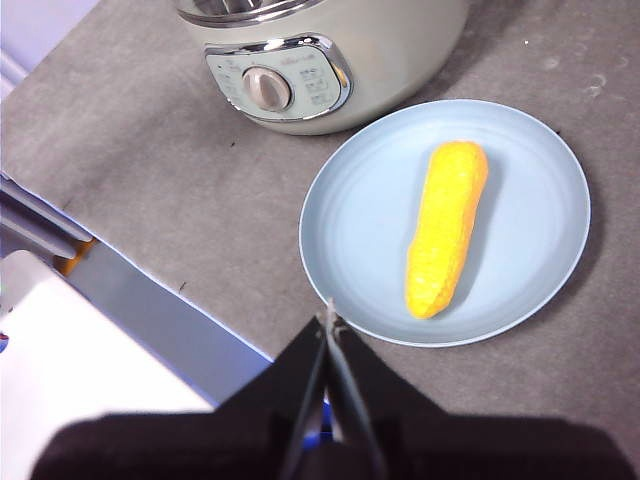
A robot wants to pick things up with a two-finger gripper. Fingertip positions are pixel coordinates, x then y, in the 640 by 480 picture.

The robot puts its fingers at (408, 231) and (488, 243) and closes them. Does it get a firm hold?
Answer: Yes

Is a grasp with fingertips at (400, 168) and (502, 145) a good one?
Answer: No

